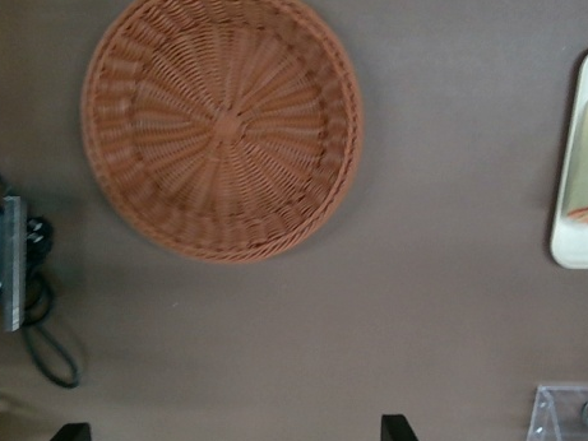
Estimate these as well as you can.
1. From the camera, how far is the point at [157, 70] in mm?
Around 560 millimetres.
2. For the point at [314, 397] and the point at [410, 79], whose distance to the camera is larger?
The point at [314, 397] is further.
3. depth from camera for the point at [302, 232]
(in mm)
Estimated at 559 millimetres.
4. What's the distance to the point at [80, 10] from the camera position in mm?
The depth is 558 millimetres.
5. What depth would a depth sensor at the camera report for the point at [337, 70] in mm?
I'd say 518 millimetres.
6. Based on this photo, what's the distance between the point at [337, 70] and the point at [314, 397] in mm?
It comes to 420 millimetres.
